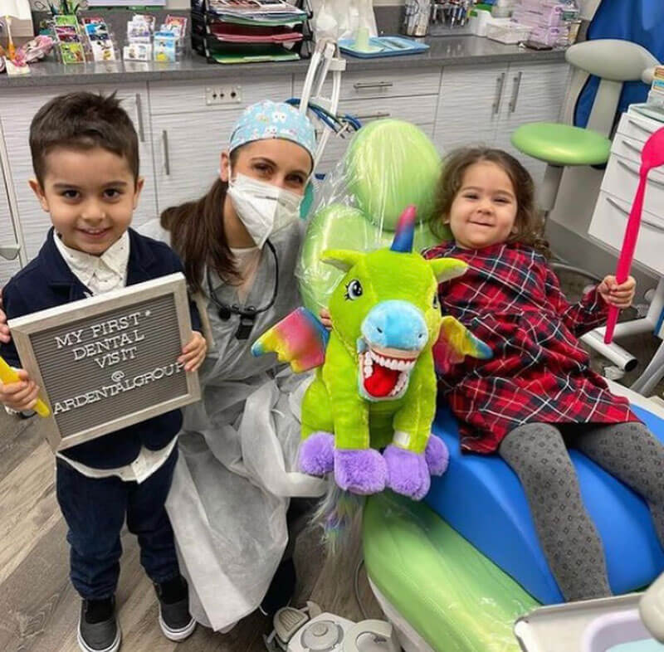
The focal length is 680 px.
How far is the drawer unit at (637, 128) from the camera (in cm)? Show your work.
Endpoints: (622, 115), (663, 126)
Real size ~ 15.3 cm
Size in the image = sqrt((663 - 622)**2 + (126 - 115)**2) = 42 px
Distance = focal length * real size / size in the image = 680 * 15.3 / 42 = 247.7 cm
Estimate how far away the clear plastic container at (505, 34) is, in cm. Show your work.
Endpoints: (486, 28), (528, 37)
Real size ~ 20.5 cm
Size in the image = sqrt((528 - 486)**2 + (37 - 28)**2) = 43 px
Distance = focal length * real size / size in the image = 680 * 20.5 / 43 = 324.2 cm
